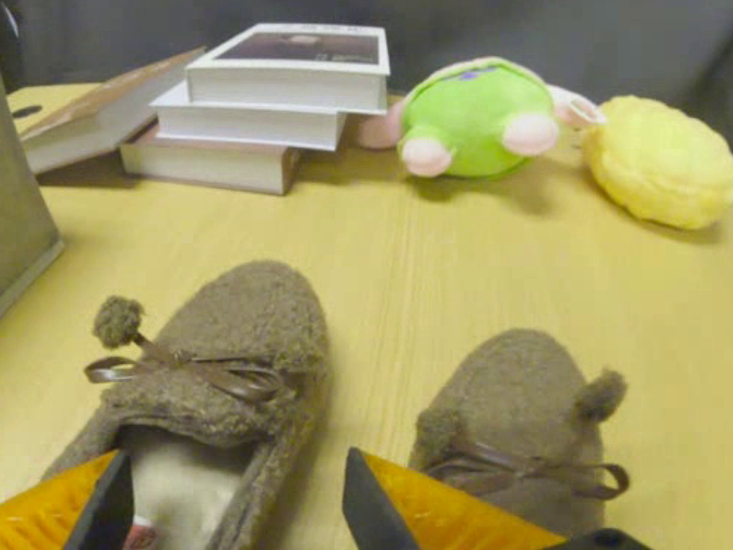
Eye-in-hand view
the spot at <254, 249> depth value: 0.336 meters.
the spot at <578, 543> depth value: 0.079 meters.
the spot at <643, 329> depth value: 0.303 meters.
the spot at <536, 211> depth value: 0.405 meters.
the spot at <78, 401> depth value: 0.214 meters.
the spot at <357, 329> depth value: 0.285 meters.
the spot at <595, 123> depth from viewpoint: 0.405 meters.
